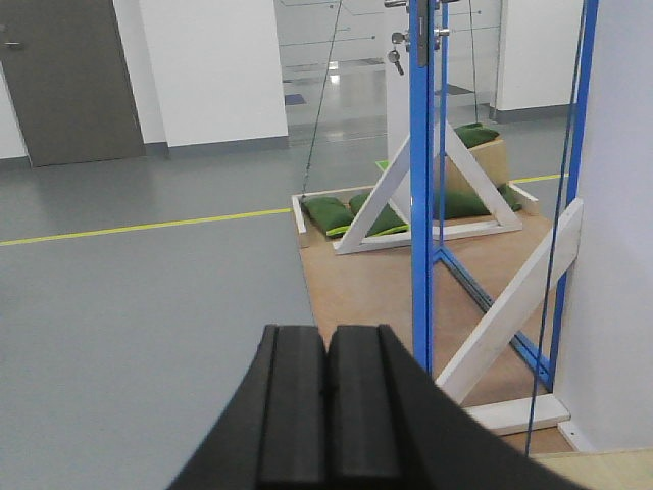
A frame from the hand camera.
camera depth of the surface at (90, 199) ... 11.1 feet.
camera depth of the surface at (250, 132) ... 13.8 feet.
the surface at (343, 464)/the surface at (243, 28) farther from lens ... The surface at (243, 28).
depth margin the surface at (118, 164) over the surface at (424, 333) ... 9.4 feet.
the surface at (576, 213) camera depth ... 3.6 feet.
the surface at (343, 464) distance from the surface at (90, 199) ... 12.1 feet.
